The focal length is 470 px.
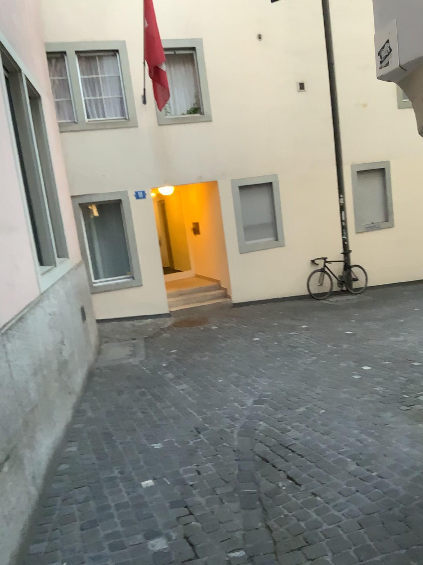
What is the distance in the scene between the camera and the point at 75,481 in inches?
125

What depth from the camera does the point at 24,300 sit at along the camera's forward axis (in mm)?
3400

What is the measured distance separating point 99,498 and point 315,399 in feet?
6.97

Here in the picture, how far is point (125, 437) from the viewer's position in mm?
3844

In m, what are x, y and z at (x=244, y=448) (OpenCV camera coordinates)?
(0.25, 1.26, 3.45)

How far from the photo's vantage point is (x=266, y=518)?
257 cm

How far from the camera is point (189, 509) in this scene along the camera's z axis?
274 centimetres

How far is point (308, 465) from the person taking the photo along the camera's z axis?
3053 mm

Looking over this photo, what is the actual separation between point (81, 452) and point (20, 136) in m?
3.24

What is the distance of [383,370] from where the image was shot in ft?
15.8

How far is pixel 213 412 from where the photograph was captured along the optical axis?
13.8 ft

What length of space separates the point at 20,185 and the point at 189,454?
2.59 metres

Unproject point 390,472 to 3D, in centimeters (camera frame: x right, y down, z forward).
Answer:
(107, 117, 281)

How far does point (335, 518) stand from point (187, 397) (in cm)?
239

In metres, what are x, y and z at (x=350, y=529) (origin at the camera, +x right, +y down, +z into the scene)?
(0.70, 1.26, 2.35)

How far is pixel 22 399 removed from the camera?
2967 mm
